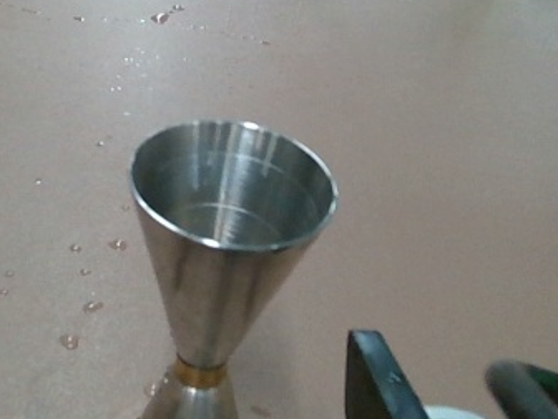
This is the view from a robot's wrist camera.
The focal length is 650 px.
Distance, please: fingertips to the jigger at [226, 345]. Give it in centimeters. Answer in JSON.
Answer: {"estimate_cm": 1.9}
